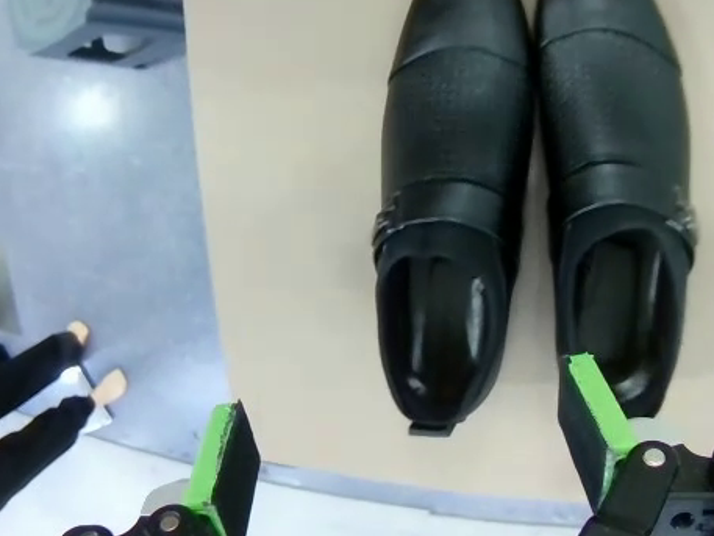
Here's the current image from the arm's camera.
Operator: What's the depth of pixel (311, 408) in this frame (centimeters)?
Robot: 44.0 centimeters, roughly.
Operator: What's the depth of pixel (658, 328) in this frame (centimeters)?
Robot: 26.7 centimeters, roughly.
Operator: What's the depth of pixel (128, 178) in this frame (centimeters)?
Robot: 153.7 centimeters, roughly.
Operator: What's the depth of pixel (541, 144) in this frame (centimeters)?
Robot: 32.3 centimeters, roughly.
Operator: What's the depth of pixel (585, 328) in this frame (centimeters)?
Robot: 28.0 centimeters, roughly.
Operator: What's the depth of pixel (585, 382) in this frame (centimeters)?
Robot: 12.0 centimeters, roughly.
